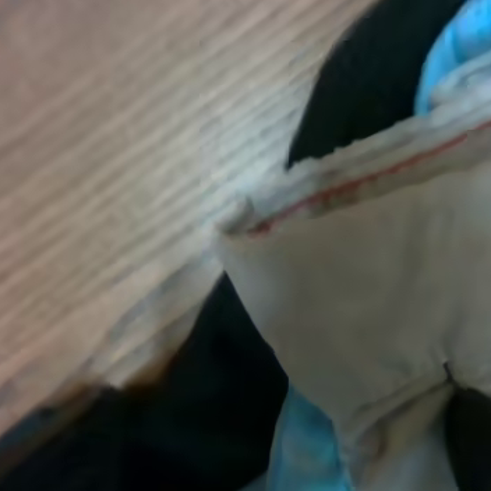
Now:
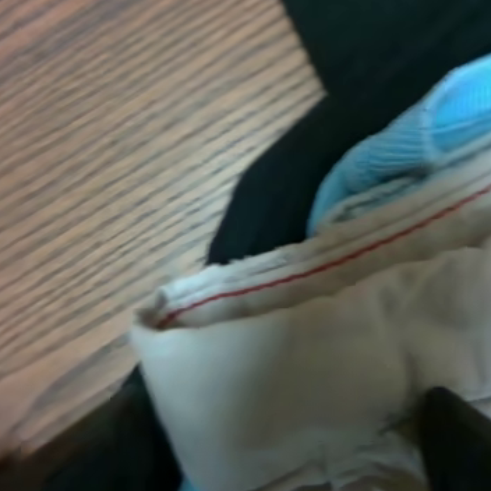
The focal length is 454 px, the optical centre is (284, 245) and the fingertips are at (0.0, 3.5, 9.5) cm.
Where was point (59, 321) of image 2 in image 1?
[126, 248]
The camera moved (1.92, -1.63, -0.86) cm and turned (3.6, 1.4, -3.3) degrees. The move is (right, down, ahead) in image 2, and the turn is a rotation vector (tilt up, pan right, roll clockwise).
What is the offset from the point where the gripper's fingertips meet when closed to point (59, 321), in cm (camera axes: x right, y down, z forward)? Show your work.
Same point in image 1: (126, 248)
Lens distortion: small
Without the rotation = (126, 248) rotated by (-3.6, -1.4, 3.3) degrees = (112, 267)
Parallax in y = 267 - 321 = -54 px
Pixels from centre = 267 - 245 = 22 px
Depth = (focal length × move down - pixels from centre × move ahead) / parallax = (454 × (-1.63) - 22 × (-0.86)) / (-54) = (-740.02 - (-18.92)) / (-54) = -721.1 / (-54) = 13.4 cm
Right of the camera = (x - centre x) × depth / focal length = (59 - 284) × 13.4 / 454 = -6.6 cm
Down from the camera = (y - centre y) × depth / focal length = (321 - 245) × 13.4 / 454 = 2.2 cm
Offset = (right, down, depth) - fingertips = (-6.6, 2.2, 13.4) - (0.0, 3.5, 9.5) = (-6.6, -1.3, 3.9) cm
Is that point where the fingertips would close? no
